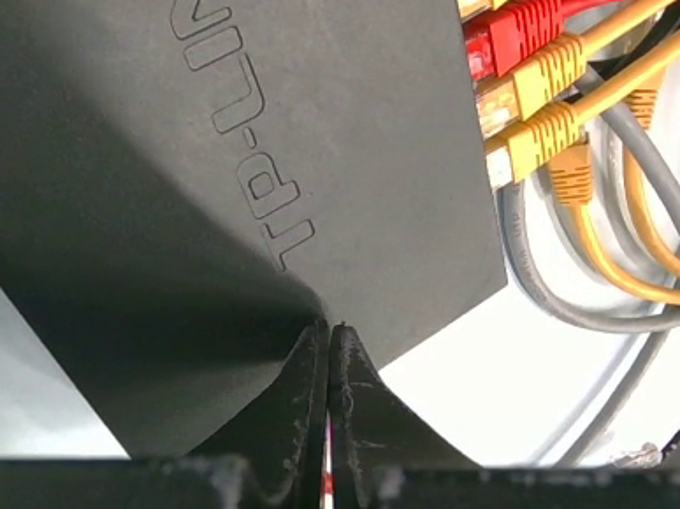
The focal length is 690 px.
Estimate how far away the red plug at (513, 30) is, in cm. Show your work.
True span ≈ 1.3 cm
Endpoints: (503, 8), (526, 59)
Apparent span = √((526 − 503)² + (59 − 8)²) = 56 px
Depth = focal length × true span / apparent span = 690 × 1.3 / 56 = 16.0 cm
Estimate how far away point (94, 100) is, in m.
0.106
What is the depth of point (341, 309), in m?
0.148
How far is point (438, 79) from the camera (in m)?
0.136
